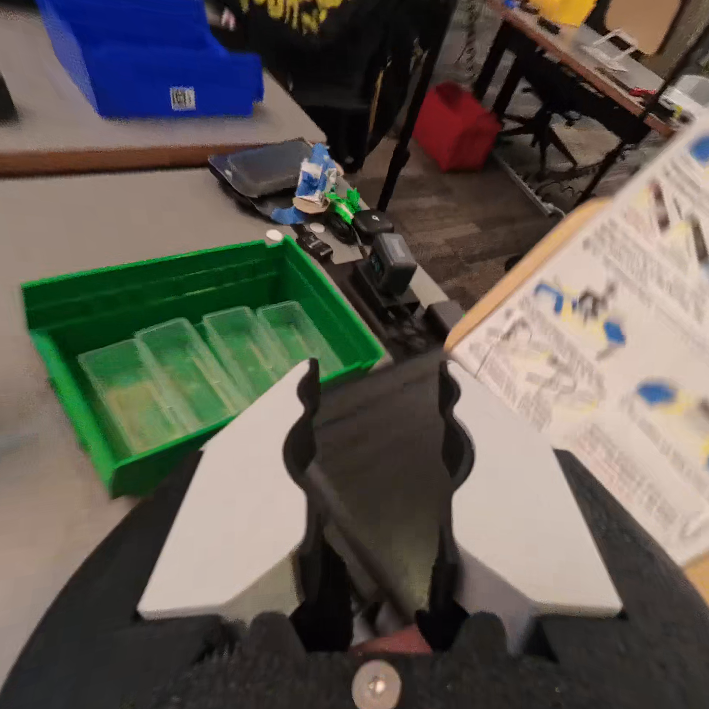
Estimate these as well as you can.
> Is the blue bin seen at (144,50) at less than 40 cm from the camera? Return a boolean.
False
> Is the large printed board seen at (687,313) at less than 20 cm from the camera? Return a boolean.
False
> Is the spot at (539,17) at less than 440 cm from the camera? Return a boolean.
True
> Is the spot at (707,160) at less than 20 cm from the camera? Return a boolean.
False
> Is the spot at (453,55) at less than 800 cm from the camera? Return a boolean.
True
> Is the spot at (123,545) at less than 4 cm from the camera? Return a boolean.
False
